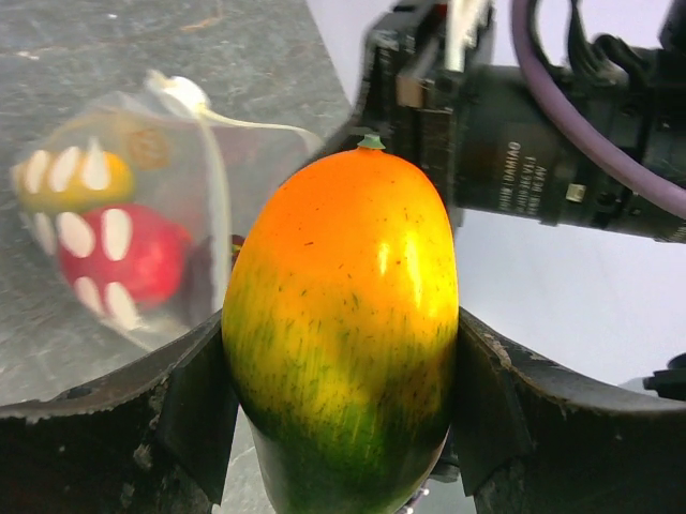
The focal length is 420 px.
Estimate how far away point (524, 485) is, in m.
0.074
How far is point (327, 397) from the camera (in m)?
0.094
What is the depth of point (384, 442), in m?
0.097
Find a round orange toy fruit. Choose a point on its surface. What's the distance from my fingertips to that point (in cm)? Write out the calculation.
Where the fingertips would meet: at (342, 310), depth ≈ 14.9 cm
Round orange toy fruit: at (339, 318), depth ≈ 9.3 cm
Forward = object depth - fingertip depth = 9.3 - 14.9 = -5.6 cm
Right of the fingertips ≈ 0.0 cm
Down from the fingertips ≈ -0.5 cm
Distance = sqrt(forward^2 + right^2 + down^2) = sqrt((-5.6)^2 + 0.0^2 + (-0.5)^2) = 5.6 cm
